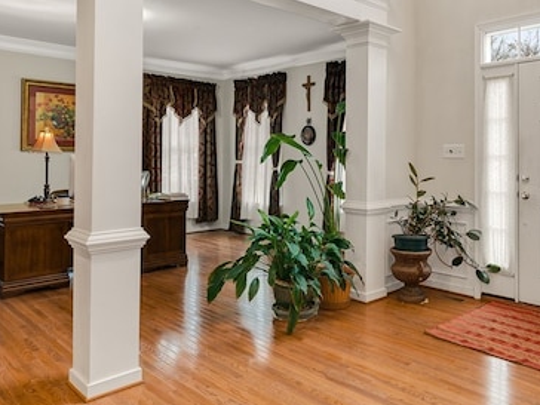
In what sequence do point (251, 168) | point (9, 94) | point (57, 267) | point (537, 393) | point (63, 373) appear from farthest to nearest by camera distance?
point (251, 168)
point (9, 94)
point (57, 267)
point (63, 373)
point (537, 393)

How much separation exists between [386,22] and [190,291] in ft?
9.93

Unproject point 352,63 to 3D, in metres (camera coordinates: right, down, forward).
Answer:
(0.73, -1.23, 4.13)

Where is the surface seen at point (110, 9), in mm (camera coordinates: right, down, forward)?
(-795, -984, 2537)

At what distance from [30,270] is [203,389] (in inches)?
108

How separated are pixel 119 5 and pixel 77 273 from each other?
1407mm

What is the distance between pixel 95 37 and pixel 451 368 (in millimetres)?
2647

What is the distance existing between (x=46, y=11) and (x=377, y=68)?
10.9 feet

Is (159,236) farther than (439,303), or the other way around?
(159,236)

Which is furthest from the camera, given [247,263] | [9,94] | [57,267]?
[9,94]

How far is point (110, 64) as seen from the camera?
2.56 metres

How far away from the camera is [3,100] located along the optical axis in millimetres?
6253

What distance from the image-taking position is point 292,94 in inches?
277

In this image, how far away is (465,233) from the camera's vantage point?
13.7 feet

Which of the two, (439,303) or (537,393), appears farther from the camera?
(439,303)

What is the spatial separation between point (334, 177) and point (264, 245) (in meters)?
2.80

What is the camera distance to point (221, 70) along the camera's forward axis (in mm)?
7960

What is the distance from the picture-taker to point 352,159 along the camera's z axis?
13.8ft

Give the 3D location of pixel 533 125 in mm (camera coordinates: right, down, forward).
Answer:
(2159, -626, 3675)

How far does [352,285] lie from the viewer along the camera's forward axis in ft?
13.8

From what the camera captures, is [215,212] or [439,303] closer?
[439,303]

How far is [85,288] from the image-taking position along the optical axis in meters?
2.67

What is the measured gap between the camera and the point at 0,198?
20.9 ft
